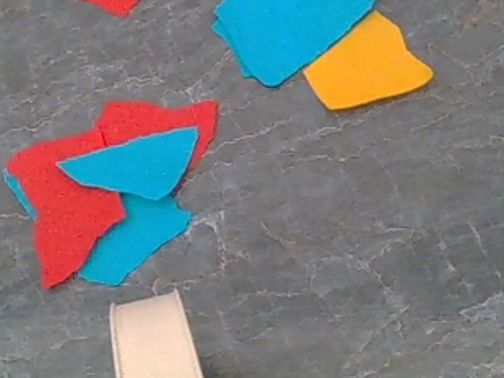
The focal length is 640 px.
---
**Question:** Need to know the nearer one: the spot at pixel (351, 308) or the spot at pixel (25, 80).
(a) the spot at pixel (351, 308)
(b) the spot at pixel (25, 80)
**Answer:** (a)

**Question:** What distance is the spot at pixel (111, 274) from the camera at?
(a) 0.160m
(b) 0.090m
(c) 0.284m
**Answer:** (c)

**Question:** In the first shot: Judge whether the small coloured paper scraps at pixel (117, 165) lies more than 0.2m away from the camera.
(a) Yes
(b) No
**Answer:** (a)

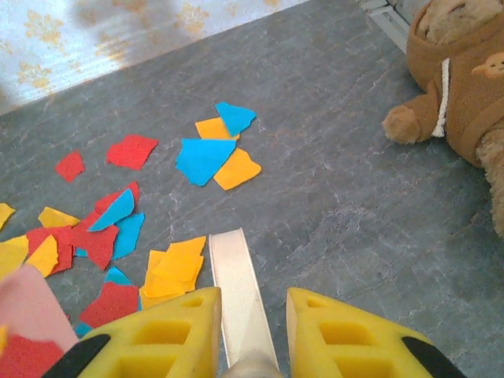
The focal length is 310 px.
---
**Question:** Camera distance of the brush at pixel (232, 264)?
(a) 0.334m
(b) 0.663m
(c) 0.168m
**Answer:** (c)

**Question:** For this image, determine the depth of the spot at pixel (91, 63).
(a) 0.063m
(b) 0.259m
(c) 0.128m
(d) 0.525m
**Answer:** (d)

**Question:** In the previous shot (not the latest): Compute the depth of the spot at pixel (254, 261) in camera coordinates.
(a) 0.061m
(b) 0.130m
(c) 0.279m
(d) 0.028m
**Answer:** (c)

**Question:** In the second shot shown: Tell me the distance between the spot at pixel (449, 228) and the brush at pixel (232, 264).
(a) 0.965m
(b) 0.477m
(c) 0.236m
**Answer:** (c)

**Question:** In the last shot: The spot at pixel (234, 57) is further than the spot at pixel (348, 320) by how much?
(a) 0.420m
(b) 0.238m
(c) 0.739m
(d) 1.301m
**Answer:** (a)

